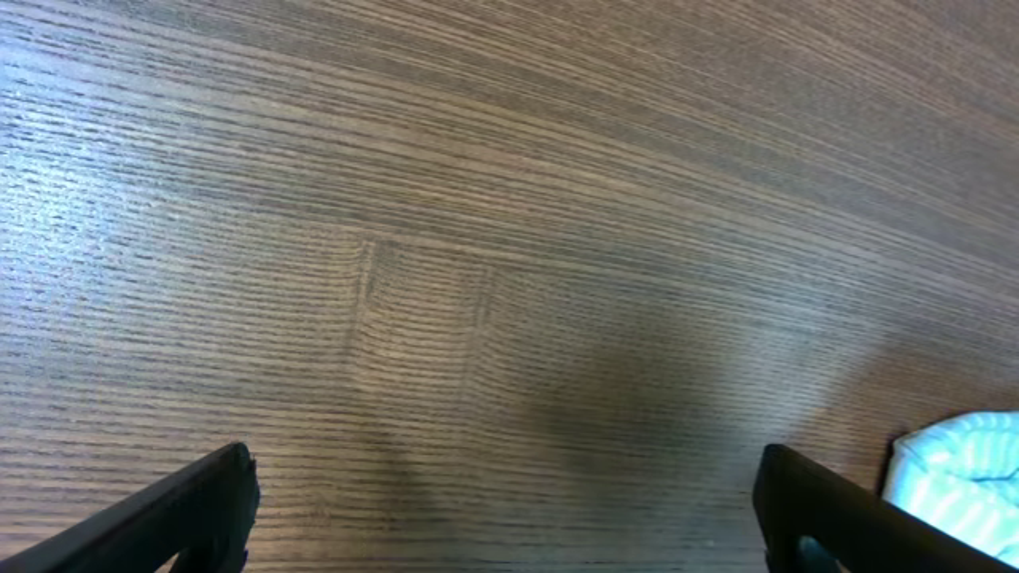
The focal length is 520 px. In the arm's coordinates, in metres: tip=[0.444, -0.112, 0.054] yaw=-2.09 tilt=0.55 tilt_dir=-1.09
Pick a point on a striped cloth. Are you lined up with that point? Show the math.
Striped cloth: at (952, 470)
Going straight down, the gripper lands at: (439, 397)
Gap right in the image ~ 0.215 m
Gap up in the image ~ -0.042 m
Image right, in the arm's axes = (cos(yaw), sin(yaw)) = (cos(-2.09), sin(-2.09)) = (-0.496, -0.868)
Image up, in the arm's axes = (-sin(yaw), cos(yaw)) = (0.868, -0.496)
Move = gap right * image right + gap up * image up = 0.215 * (-0.496, -0.868) + (-0.042) * (0.868, -0.496) = (-0.143, -0.166) m
New position = tip + move = (0.444, -0.112) + (-0.143, -0.166) = (0.301, -0.278) m
Distance to move = sqrt((-0.143)**2 + (-0.166)**2) = 0.219 m
Lined up (within 0.02 m)? 0.219 >= 0.02, so no
